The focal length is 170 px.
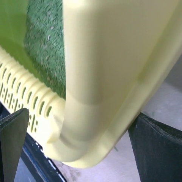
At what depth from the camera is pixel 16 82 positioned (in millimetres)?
200

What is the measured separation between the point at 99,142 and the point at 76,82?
6.1 centimetres

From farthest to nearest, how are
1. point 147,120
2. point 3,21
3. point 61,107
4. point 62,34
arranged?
point 3,21
point 62,34
point 61,107
point 147,120

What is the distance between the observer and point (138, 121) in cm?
12.1

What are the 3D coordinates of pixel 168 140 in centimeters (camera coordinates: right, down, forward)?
(3.7, 2.4, 8.2)

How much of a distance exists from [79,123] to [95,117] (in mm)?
13

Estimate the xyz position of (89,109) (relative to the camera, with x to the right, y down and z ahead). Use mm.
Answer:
(-1, 12, 105)

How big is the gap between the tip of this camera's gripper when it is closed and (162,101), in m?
0.099

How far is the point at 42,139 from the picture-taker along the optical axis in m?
0.171

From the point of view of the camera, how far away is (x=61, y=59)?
0.791 ft

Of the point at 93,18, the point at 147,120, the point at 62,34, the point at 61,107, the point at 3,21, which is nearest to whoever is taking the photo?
the point at 93,18

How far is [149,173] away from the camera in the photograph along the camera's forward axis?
0.103 meters

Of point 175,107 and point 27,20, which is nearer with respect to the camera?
point 175,107

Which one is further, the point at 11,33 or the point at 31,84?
the point at 11,33

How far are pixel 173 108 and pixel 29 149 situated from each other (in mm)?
356

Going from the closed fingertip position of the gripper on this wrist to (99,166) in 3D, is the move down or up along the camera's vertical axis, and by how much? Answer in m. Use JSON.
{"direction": "down", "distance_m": 0.108}

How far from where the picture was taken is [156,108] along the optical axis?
19.2cm

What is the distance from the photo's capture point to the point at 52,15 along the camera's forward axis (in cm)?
23.2

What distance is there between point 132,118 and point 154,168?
0.034m

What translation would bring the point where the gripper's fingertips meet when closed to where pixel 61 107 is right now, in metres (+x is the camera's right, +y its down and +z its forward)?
(-0.017, -0.001, 0.018)

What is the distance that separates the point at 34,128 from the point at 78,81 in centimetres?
11.4

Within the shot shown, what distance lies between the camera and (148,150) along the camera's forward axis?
105mm

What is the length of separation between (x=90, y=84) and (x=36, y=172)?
0.404 meters

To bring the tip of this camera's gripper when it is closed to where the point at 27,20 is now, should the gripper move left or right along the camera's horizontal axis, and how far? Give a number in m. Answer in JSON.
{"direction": "left", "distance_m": 0.092}

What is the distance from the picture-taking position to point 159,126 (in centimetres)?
10.0

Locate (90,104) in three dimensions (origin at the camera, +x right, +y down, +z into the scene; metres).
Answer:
(-0.001, 0.009, 0.102)

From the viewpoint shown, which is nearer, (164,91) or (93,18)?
(93,18)
